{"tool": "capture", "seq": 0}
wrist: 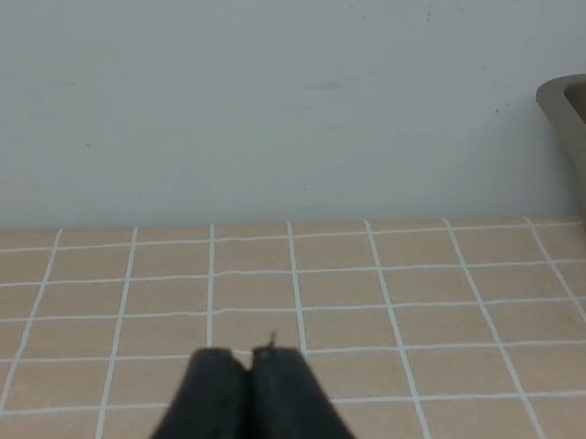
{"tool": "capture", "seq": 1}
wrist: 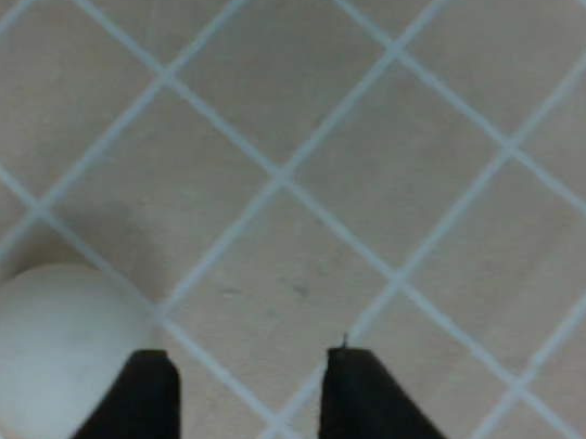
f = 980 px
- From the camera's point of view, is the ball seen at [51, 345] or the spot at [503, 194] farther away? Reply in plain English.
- The spot at [503, 194], by depth.
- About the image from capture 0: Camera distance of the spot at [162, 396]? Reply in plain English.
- 0.457 m from the camera.
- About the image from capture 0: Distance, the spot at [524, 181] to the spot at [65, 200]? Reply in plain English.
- Straight line: 0.285 m.
